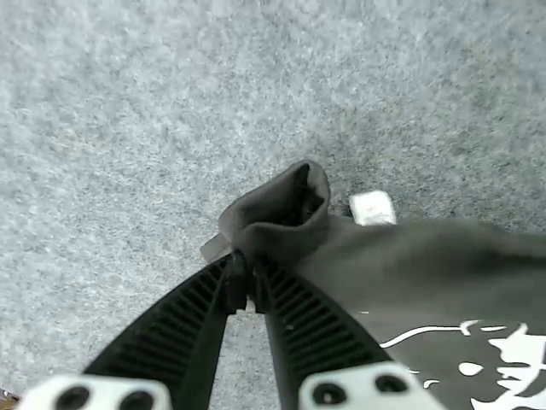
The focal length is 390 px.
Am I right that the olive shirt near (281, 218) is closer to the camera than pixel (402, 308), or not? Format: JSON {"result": true}
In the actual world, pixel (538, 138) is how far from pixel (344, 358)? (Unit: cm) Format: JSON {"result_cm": 14.3}
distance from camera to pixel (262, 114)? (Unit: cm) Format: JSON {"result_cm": 16.1}
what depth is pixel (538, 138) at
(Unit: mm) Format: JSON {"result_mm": 166}
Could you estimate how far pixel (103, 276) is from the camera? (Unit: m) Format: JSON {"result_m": 0.194}
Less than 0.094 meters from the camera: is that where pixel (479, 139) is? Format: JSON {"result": false}
